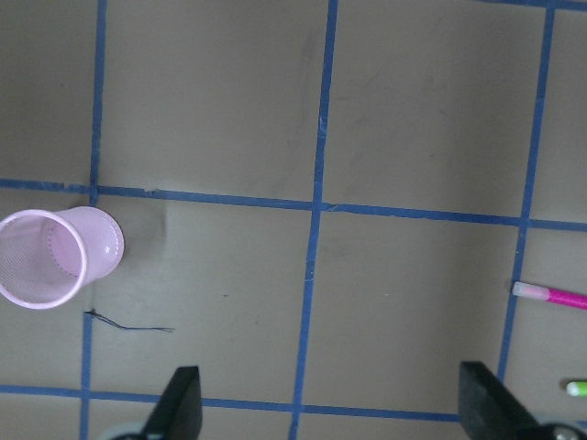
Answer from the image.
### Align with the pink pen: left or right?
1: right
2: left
1

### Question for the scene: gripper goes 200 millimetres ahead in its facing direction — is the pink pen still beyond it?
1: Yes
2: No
1

